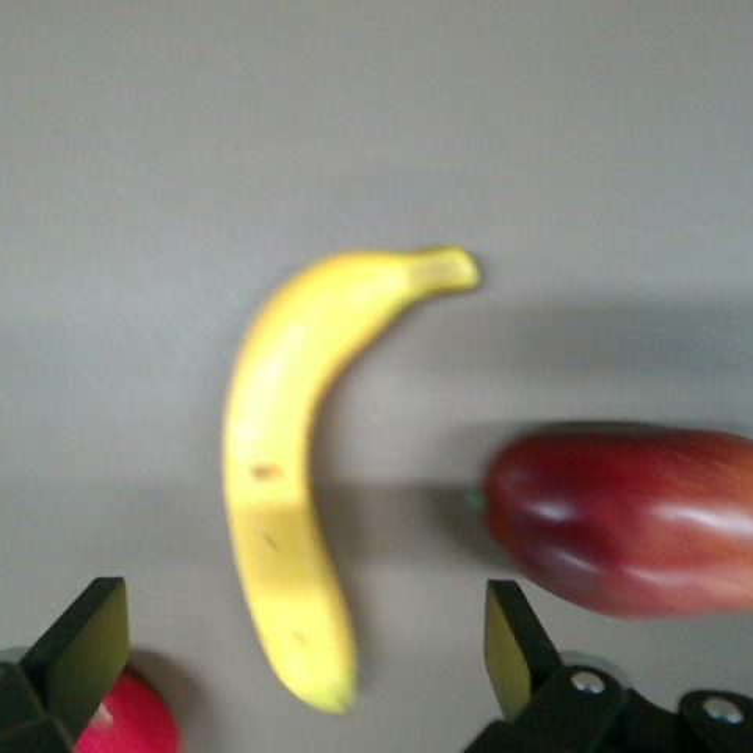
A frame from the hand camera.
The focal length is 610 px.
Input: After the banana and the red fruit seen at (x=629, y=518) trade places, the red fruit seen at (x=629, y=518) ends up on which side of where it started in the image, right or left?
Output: left
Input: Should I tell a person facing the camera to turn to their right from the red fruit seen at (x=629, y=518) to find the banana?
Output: yes
